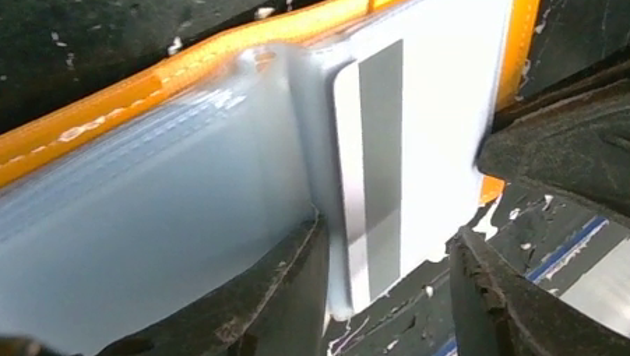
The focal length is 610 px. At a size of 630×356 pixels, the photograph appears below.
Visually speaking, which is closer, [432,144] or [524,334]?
[524,334]

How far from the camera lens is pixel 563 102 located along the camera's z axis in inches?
6.14

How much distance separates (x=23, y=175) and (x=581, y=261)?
32.0 centimetres

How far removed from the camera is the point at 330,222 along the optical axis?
0.153 metres

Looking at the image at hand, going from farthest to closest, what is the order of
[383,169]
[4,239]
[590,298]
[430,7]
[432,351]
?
[590,298], [432,351], [383,169], [430,7], [4,239]

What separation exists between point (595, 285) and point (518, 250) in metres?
0.173

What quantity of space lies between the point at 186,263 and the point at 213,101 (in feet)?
0.121

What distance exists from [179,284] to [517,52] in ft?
0.361

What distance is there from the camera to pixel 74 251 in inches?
4.40

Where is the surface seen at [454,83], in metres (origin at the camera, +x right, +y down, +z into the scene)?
(0.035, -0.024, 0.149)

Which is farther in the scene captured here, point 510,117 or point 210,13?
point 510,117

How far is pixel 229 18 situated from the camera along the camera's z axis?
0.361 feet

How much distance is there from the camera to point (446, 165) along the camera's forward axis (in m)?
0.169

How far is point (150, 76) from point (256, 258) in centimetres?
5.5

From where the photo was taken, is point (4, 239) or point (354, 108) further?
point (354, 108)

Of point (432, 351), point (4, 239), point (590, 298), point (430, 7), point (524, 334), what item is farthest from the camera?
point (590, 298)

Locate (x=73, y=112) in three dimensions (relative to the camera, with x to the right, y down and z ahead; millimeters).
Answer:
(-38, -11, 101)

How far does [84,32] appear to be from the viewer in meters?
0.097

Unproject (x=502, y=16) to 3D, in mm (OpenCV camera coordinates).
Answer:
(47, -41, 146)

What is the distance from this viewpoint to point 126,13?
99mm

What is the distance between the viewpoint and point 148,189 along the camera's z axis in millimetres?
115

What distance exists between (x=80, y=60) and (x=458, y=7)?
0.080 metres

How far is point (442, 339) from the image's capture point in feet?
0.909
